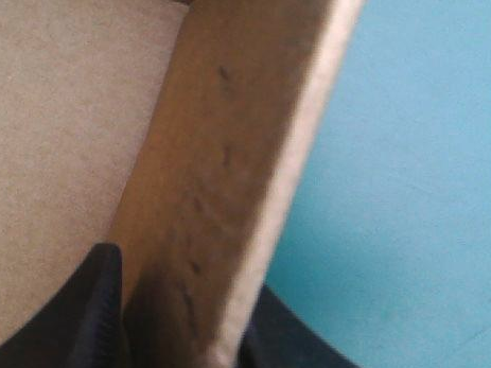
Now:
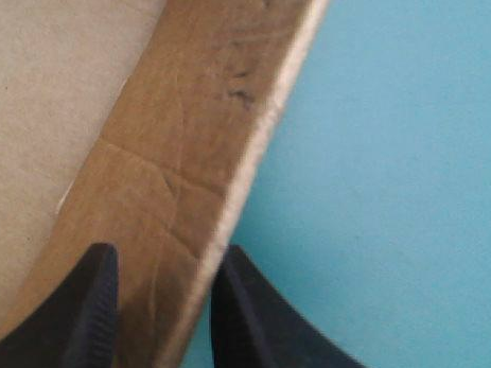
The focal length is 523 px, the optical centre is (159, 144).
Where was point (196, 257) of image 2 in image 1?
moved
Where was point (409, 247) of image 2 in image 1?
out of view
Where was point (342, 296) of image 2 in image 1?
[485, 243]
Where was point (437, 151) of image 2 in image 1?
out of view
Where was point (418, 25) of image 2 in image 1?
out of view
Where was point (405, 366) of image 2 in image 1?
out of view
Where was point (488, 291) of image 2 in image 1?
out of view
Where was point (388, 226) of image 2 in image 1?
out of view
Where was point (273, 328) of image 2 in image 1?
on the gripper
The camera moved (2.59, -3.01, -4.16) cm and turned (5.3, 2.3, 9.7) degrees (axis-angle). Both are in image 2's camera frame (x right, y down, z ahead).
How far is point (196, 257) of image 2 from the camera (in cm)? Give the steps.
Match in image 1: it moved, so can't triangulate
Depth by eye ≈ 10.7 cm
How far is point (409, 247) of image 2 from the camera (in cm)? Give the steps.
Match in image 1: out of view, so can't triangulate
Depth by eye ≈ 19.9 cm
